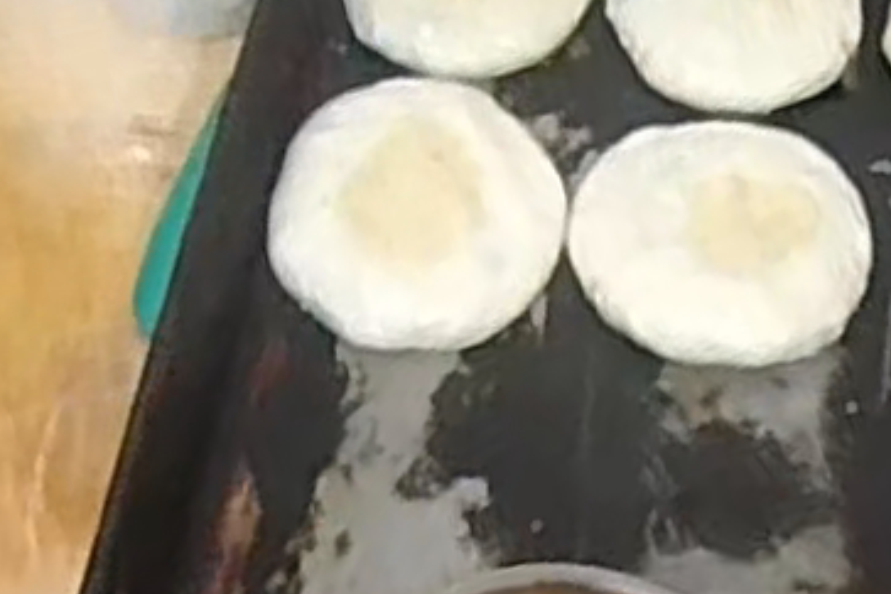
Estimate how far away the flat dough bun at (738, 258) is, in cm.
64.1
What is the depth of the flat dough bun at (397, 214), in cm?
63.8
